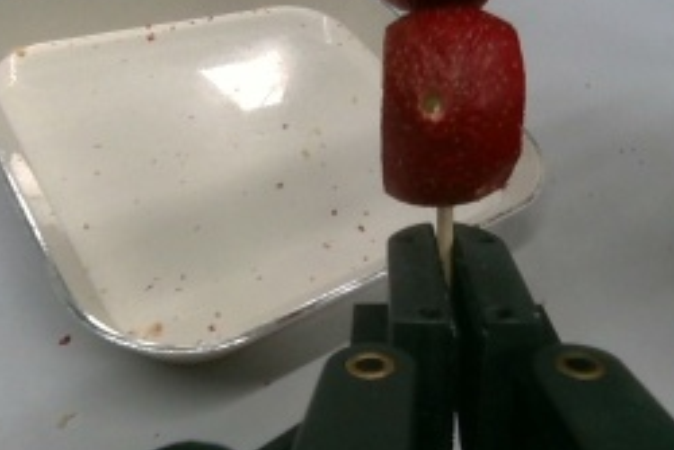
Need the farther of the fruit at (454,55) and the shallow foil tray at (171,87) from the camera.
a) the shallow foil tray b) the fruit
a

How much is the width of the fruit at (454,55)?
0.020 metres

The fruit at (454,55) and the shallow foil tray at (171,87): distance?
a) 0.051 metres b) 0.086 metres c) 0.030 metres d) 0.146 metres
d

